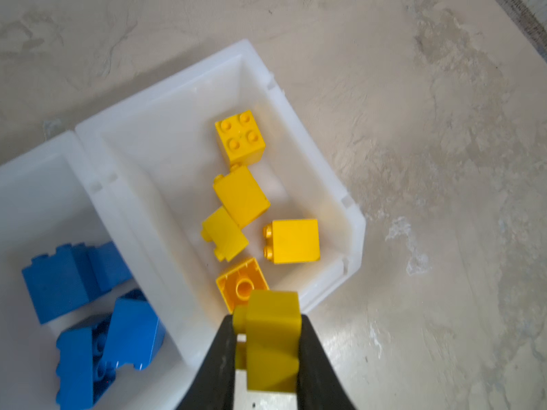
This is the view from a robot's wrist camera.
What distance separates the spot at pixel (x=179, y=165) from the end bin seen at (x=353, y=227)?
Approximately 157 millimeters.
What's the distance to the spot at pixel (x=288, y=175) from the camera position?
It's about 197 millimeters away.
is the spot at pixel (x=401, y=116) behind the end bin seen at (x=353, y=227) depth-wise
yes
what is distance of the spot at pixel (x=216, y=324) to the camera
I'd say 134 millimeters.
